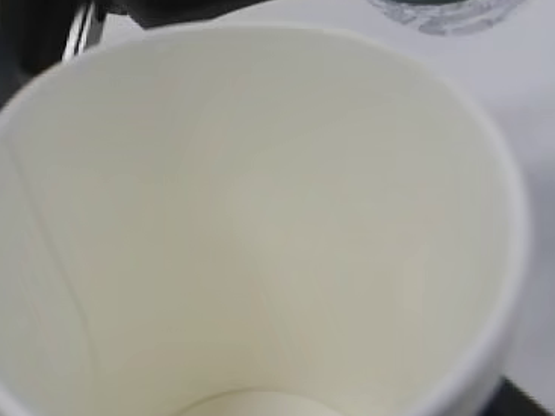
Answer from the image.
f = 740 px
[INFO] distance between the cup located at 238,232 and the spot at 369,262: 1.0 inches
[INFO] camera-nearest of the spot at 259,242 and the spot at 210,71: the spot at 210,71
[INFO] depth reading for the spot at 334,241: 5.0 inches
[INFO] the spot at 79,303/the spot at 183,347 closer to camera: the spot at 79,303
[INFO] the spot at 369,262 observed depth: 4.9 inches
